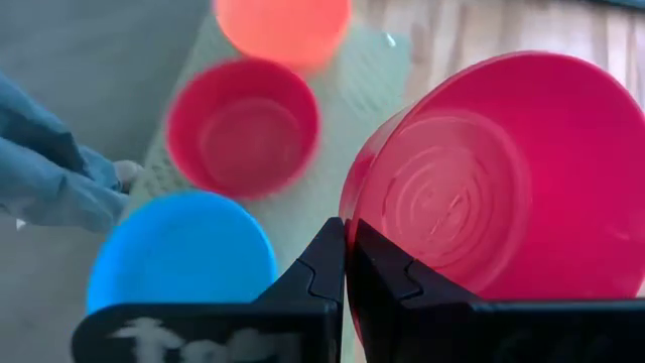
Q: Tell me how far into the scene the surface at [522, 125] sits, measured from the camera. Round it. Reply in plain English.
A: Looks like 13 cm.
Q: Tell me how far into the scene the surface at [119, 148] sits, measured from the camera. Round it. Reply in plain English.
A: Looks like 130 cm.
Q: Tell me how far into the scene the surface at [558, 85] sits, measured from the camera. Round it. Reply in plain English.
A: Looks like 12 cm.
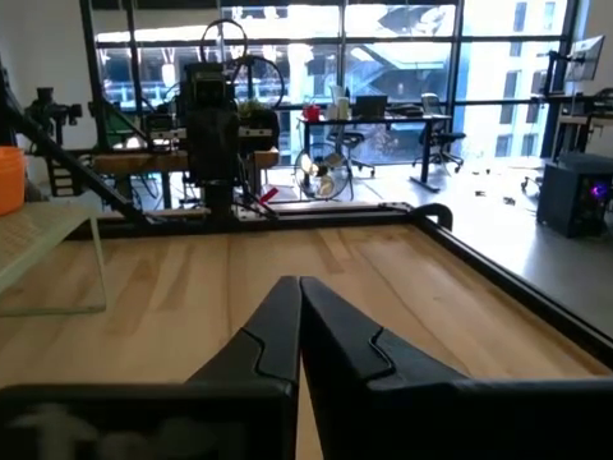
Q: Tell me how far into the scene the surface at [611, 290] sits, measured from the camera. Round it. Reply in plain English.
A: Looks like 250 cm.
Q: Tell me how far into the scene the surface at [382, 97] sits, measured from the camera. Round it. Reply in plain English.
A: Looks like 442 cm.
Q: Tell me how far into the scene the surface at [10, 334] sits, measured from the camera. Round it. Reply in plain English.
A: Looks like 43 cm.
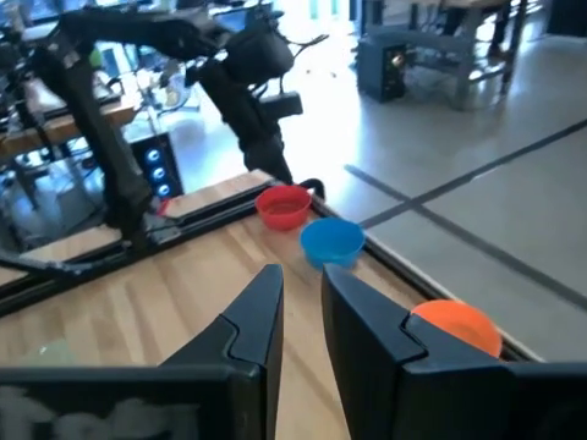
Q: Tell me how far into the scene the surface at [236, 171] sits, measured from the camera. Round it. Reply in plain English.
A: Looks like 294 cm.
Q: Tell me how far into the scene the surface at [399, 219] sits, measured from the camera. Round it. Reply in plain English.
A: Looks like 229 cm.
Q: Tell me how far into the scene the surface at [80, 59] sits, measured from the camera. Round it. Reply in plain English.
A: Looks like 60 cm.
